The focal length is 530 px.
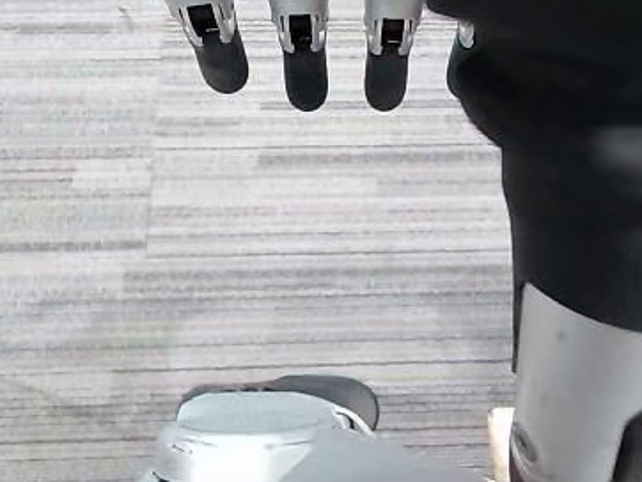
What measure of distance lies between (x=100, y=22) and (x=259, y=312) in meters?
0.42

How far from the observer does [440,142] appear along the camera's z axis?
0.62m

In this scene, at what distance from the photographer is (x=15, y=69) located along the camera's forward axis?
2.190 feet

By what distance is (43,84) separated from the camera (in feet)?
2.17

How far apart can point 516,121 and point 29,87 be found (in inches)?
28.42

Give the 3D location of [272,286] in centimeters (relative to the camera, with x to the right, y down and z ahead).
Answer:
(-5.1, 4.8, 57.9)

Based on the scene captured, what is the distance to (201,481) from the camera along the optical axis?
24.9 centimetres

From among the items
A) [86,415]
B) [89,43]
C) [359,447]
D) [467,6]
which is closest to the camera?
[467,6]

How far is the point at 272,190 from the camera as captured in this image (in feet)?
2.01

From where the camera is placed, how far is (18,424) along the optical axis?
550 millimetres

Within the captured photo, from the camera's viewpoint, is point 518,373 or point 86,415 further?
point 86,415

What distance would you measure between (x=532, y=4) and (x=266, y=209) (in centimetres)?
56.0

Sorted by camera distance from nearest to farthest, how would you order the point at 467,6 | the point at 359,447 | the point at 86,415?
the point at 467,6 → the point at 359,447 → the point at 86,415

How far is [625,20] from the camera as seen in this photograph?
4.6 cm

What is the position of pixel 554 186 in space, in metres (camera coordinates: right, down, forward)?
(0.027, -0.006, 0.060)

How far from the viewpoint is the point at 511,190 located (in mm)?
68

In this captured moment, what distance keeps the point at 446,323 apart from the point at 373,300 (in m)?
0.08

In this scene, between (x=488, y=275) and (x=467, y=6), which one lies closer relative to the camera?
(x=467, y=6)

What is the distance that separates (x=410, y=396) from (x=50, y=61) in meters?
0.57

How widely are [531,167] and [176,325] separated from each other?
0.55 m

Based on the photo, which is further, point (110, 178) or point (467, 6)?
point (110, 178)

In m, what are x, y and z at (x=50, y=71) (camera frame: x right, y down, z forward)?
(-0.320, -0.202, 0.665)

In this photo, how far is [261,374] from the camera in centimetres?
55.3
